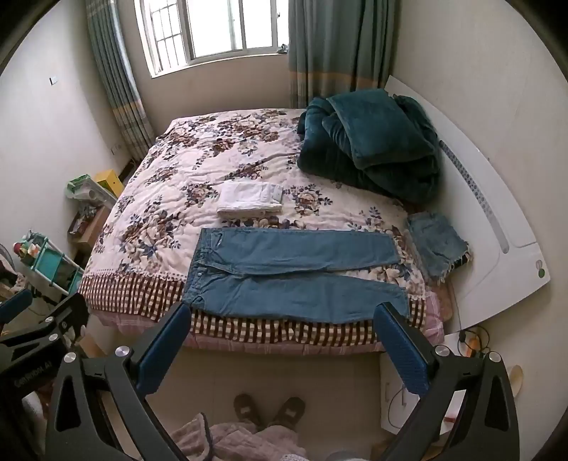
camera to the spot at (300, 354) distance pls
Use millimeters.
The depth of the spot at (300, 354) is 732 millimeters.
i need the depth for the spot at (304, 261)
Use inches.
The distance between the lens and the spot at (304, 261) is 33.7 inches.
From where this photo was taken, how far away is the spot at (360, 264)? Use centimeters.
The distance between the lens and the spot at (360, 264) is 84.6 centimeters.
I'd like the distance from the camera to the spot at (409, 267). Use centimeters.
The spot at (409, 267) sits 83.4 centimeters from the camera.
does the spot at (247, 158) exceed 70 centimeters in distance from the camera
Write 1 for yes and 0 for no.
1
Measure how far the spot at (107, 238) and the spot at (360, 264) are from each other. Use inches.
Between the spot at (107, 238) and the spot at (360, 264), the distance is 53.2 inches.
